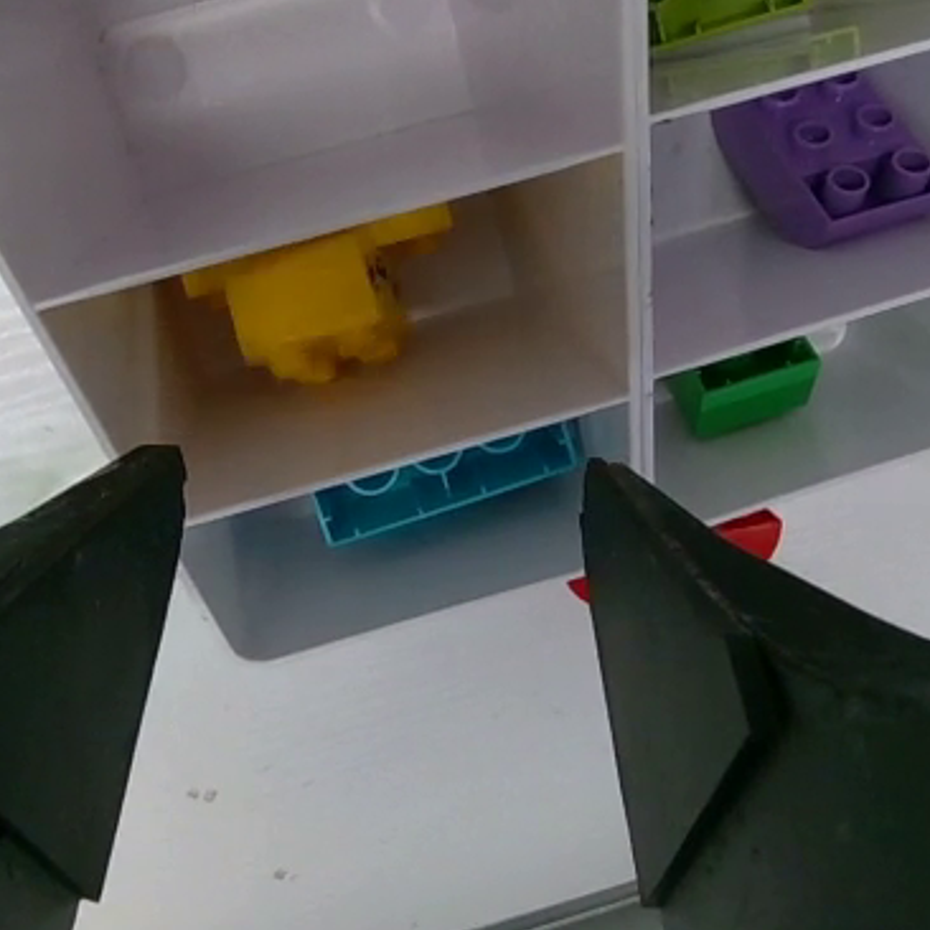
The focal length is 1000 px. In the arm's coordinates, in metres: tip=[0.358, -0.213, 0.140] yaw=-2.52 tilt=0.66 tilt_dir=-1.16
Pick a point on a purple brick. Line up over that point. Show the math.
Purple brick: pixel (827, 158)
Going straight down, the gripper lands at: (331, 345)
Gap right in the picture ≈ 0.116 m
Gap up in the picture ≈ 0.045 m
Picture right, in the arm's axes = (cos(yaw), sin(yaw)) = (cos(-2.52), sin(-2.52)) = (-0.813, -0.582)
Picture up, in the arm's axes = (-sin(yaw), cos(yaw)) = (0.582, -0.813)
Move = gap right · picture right + gap up · picture up = 0.116 · (-0.813, -0.582) + 0.045 · (0.582, -0.813) = (-0.068, -0.104) m
Target = tip + move = (0.358, -0.213) + (-0.068, -0.104) = (0.290, -0.317) m
Distance to move = √((-0.068)² + (-0.104)²) = 0.124 m
Lined up before the move (within 0.02 m)? 0.124 ≥ 0.02, so no
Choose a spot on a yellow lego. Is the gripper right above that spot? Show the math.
Yellow lego: pixel (311, 303)
Going straight down, the gripper lands at: (331, 345)
Gap right in the picture ≈ -0.005 m
Gap up in the picture ≈ 0.013 m
Picture right, in the arm's axes = (cos(yaw), sin(yaw)) = (cos(-2.52), sin(-2.52)) = (-0.813, -0.582)
Picture up, in the arm's axes = (-sin(yaw), cos(yaw)) = (0.582, -0.813)
Move = gap right · picture right + gap up · picture up = -0.005 · (-0.813, -0.582) + 0.013 · (0.582, -0.813) = (0.012, -0.008) m
Target = tip + move = (0.358, -0.213) + (0.012, -0.008) = (0.370, -0.221) m
Distance to move = √(0.012² + (-0.008)²) = 0.014 m
Lined up (within 0.02 m)? 0.014 < 0.02, so yes
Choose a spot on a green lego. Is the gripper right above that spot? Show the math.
Green lego: pixel (740, 392)
Going straight down, the gripper lands at: (331, 345)
Gap right in the picture ≈ 0.100 m
Gap up in the picture ≈ -0.013 m
Picture right, in the arm's axes = (cos(yaw), sin(yaw)) = (cos(-2.52), sin(-2.52)) = (-0.813, -0.582)
Picture up, in the arm's axes = (-sin(yaw), cos(yaw)) = (0.582, -0.813)
Move = gap right · picture right + gap up · picture up = 0.100 · (-0.813, -0.582) + (-0.013) · (0.582, -0.813) = (-0.089, -0.048) m
Target = tip + move = (0.358, -0.213) + (-0.089, -0.048) = (0.269, -0.261) m
Distance to move = √((-0.089)² + (-0.048)²) = 0.101 m
Lined up (within 0.02 m)? 0.101 ≥ 0.02, so no
